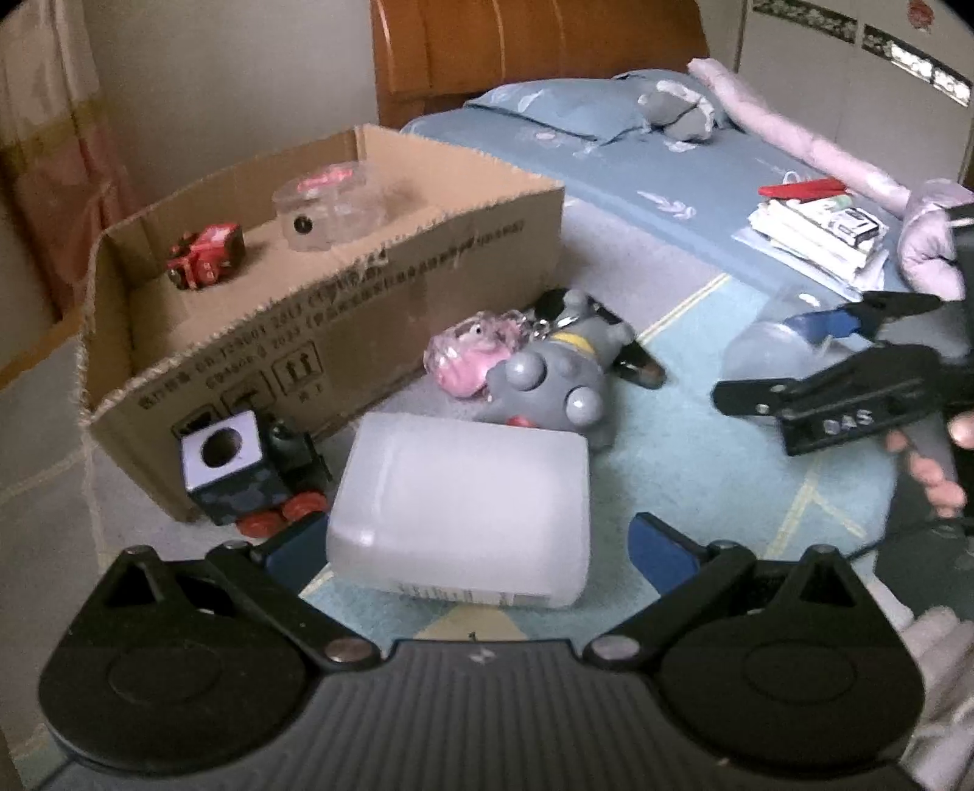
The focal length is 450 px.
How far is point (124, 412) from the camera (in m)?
0.122
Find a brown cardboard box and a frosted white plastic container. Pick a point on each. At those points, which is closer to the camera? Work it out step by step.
Brown cardboard box: at (305, 336), depth: about 16.6 cm
Frosted white plastic container: at (444, 509), depth: about 13.4 cm
Comparison: 13.4 < 16.6
Closer to the camera: frosted white plastic container
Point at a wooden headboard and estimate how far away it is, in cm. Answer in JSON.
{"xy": [441, 53], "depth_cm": 90.9}
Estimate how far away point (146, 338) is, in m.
0.237
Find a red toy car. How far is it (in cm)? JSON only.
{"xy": [204, 257], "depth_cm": 25.8}
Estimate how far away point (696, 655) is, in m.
0.052
